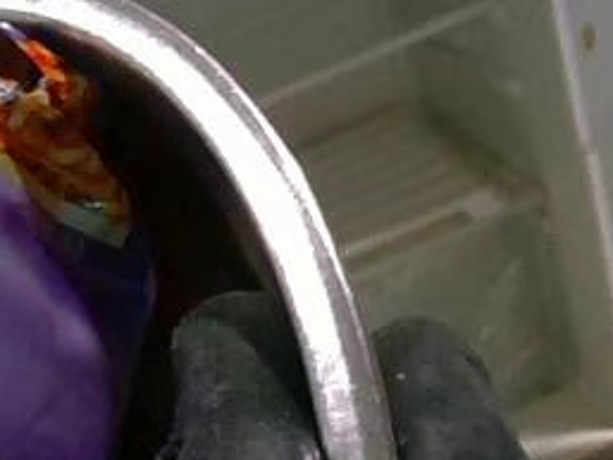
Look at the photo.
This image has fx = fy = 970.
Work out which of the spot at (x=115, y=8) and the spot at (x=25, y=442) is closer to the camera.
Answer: The spot at (x=25, y=442)
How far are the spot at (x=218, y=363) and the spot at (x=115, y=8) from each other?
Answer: Around 2.1 in
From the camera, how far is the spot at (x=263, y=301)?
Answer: Around 3.9 in
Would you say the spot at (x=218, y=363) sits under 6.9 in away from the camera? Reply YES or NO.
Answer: YES
